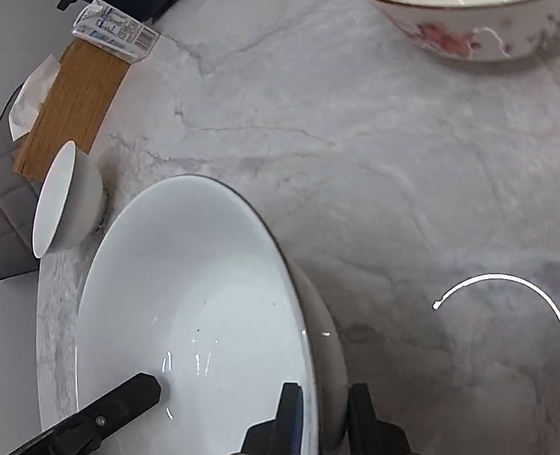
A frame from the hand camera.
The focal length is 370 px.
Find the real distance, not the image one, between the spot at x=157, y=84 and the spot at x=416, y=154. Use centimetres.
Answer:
29.3 cm
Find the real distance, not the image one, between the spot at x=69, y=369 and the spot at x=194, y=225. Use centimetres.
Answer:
30.2 cm
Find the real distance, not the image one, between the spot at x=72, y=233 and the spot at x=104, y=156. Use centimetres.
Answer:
13.2 cm
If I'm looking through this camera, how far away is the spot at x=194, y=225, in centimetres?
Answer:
14.9 cm
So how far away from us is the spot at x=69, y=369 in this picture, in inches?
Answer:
12.9 in
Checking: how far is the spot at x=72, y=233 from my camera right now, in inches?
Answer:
11.1 in
